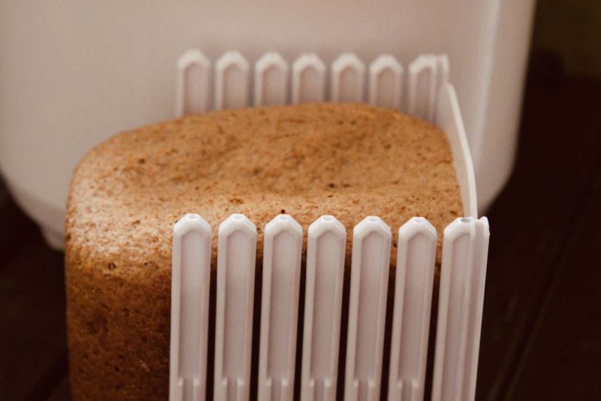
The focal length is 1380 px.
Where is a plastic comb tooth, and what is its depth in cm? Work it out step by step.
Pixel: (192, 83)
Opposite edges: (189, 114), (195, 49)
Size in the image = √((195 − 189)² + (114 − 49)²) = 65 px
Physical size ≈ 2.4 cm
Distance = focal length × physical size ÷ size in the image = 1380 × 2.4 ÷ 65 = 51.0 cm
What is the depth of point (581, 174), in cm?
67.1
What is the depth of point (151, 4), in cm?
50.8
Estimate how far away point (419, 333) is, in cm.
42.2
